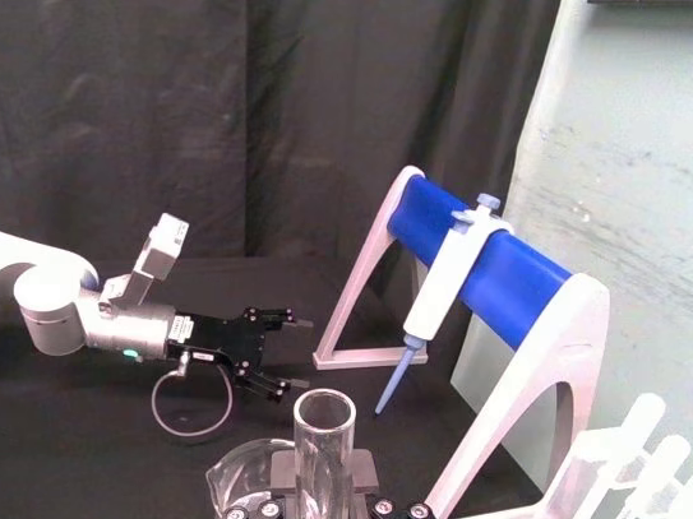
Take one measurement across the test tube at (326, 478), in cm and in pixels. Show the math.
Physical size: about 1.6 cm
Edges: (296, 478), (351, 478)
Size in the image = 351 - 296 = 55 px
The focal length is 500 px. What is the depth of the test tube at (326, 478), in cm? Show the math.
Distance from the camera = focal length * physical size / size in the image = 500 * 1.6 / 55 = 14.5 cm
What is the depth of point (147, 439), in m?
0.543
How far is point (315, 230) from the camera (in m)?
0.989
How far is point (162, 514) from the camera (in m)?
0.465
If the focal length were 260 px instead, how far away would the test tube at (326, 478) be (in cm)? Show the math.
Distance from the camera = focal length * physical size / size in the image = 260 * 1.6 / 55 = 7.6 cm
